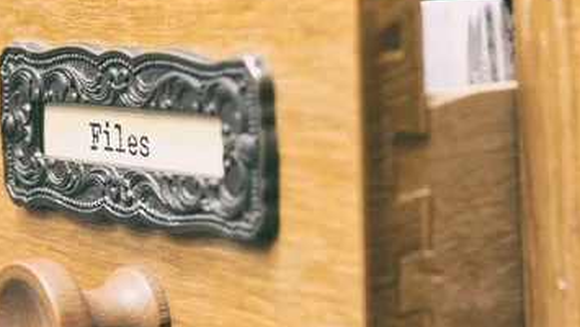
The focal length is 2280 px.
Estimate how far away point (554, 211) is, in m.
0.554
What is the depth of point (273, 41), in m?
0.537
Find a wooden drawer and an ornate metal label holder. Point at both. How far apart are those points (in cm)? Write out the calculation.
Wooden drawer: pixel (337, 255), depth ≈ 52.8 cm
Ornate metal label holder: pixel (144, 92), depth ≈ 57.3 cm
Difference across the image ≈ 6.2 cm
Depth difference = 57.3 - 52.8 = 4.5 cm
Distance = √(difference across the image² + depth difference²) = √(6.2² + 4.5²) = 7.7 cm
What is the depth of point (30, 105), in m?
0.611
